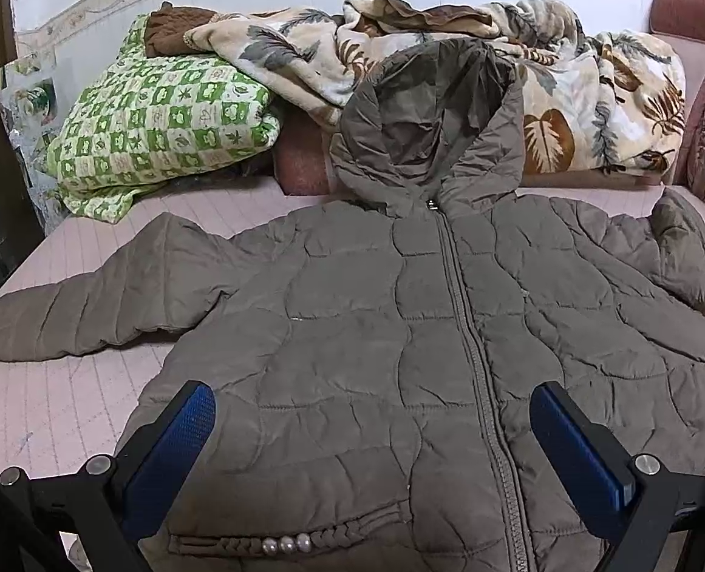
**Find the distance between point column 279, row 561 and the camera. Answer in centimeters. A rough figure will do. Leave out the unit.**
15

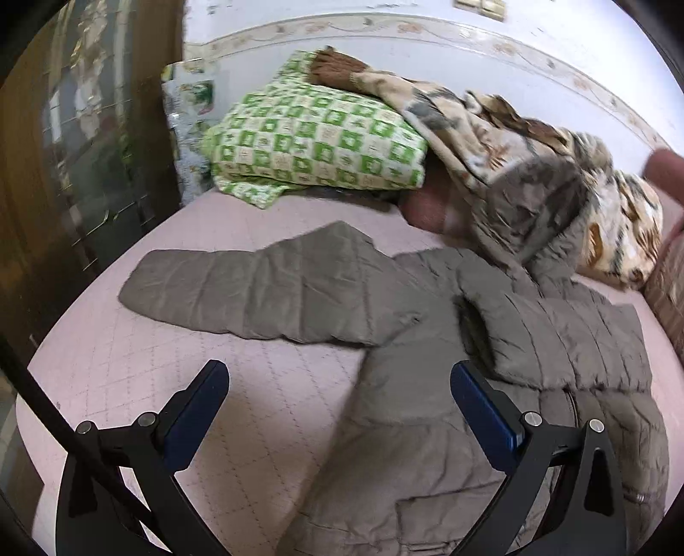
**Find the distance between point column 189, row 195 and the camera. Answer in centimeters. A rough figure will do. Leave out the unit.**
78

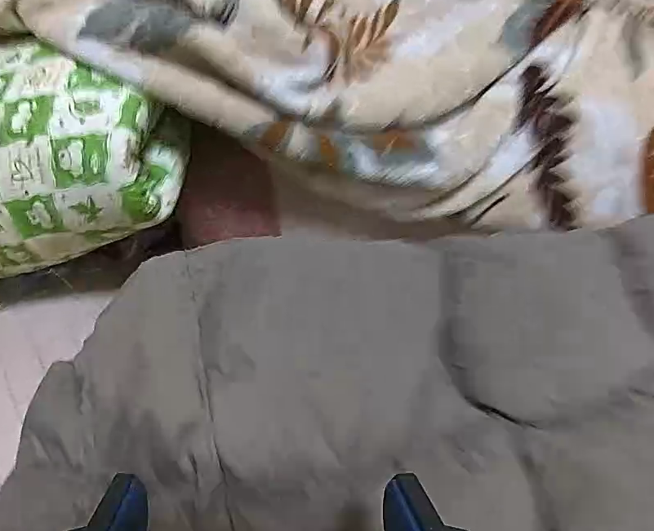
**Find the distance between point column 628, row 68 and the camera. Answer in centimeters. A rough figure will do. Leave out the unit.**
38

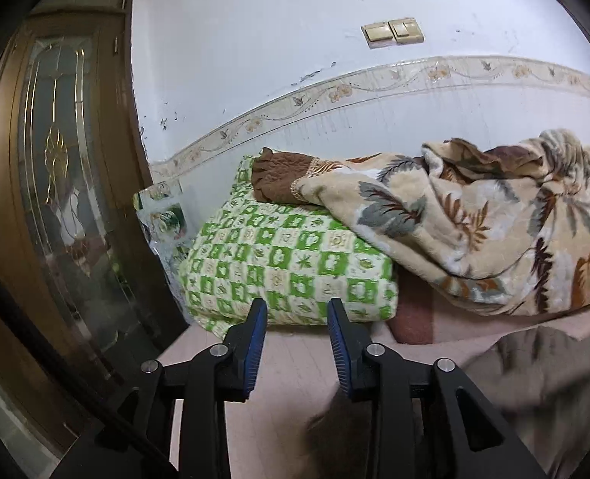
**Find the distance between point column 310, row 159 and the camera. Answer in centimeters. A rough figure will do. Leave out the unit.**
57

